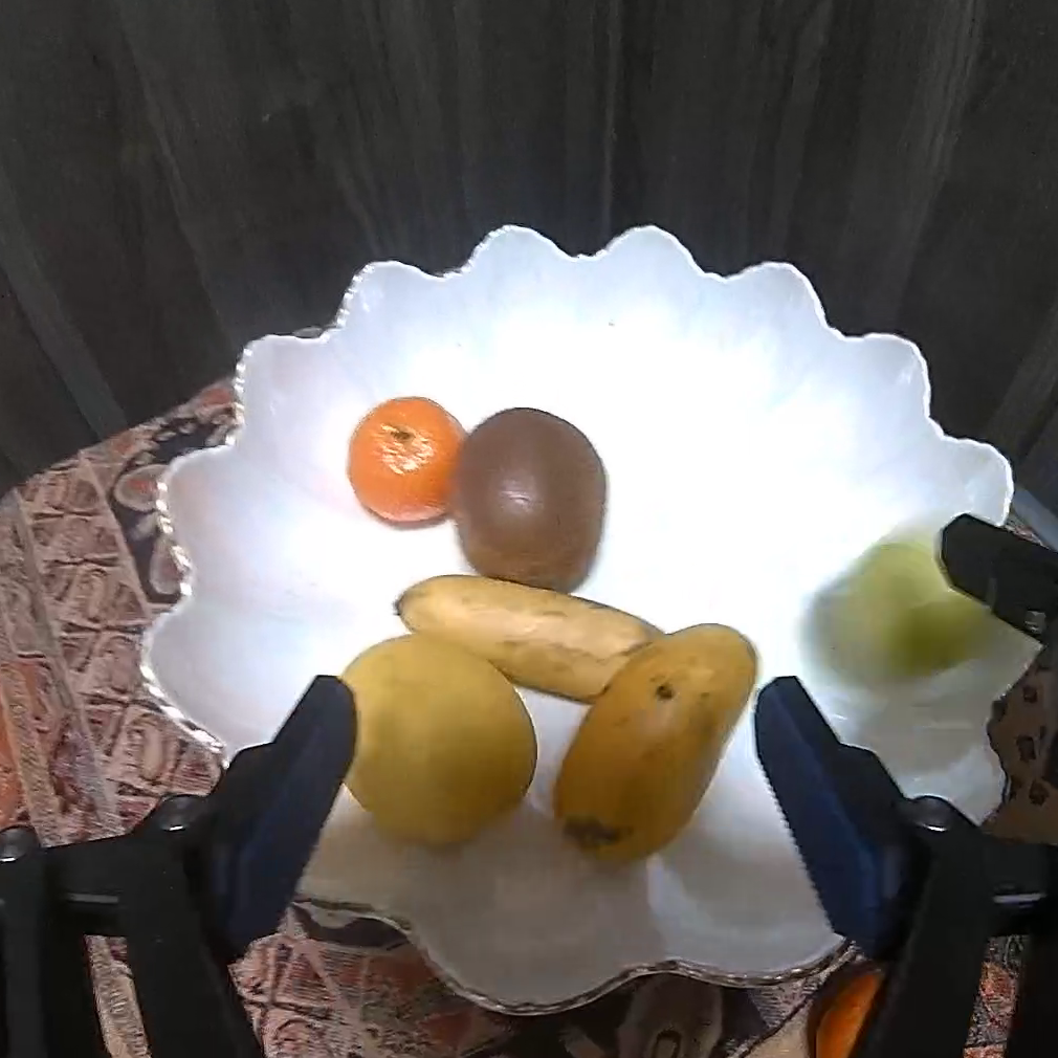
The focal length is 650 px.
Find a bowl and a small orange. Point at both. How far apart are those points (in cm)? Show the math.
Bowl: at (763, 444), depth ≈ 25.5 cm
Small orange: at (402, 454), depth ≈ 22.3 cm
Difference in the image plane ≈ 13.9 cm
Depth difference = 25.5 - 22.3 = 3.2 cm
Distance = √(difference in the image plane² + depth difference²) = √(13.9² + 3.2²) = 14.3 cm
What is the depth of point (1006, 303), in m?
0.276
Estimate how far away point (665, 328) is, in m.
0.268
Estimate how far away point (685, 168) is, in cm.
41.5
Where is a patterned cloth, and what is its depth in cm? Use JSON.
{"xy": [29, 676], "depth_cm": 20.3}
